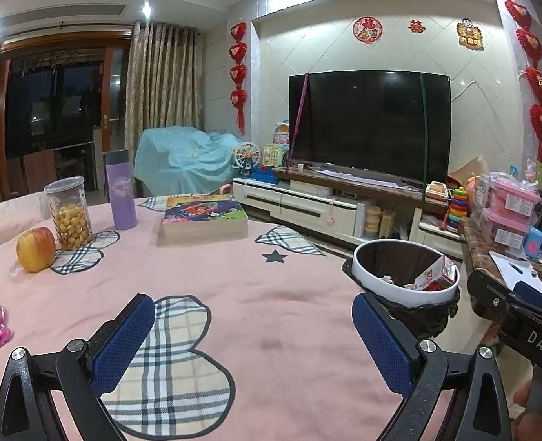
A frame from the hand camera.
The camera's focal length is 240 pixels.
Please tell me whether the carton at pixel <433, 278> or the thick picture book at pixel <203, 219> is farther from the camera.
thick picture book
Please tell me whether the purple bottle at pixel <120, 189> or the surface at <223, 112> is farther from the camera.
surface at <223, 112>
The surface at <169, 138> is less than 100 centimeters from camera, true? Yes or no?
No
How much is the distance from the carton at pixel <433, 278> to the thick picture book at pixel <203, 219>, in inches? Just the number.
17.3
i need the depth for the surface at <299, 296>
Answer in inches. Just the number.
12.7
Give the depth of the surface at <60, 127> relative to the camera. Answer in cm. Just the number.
224.1
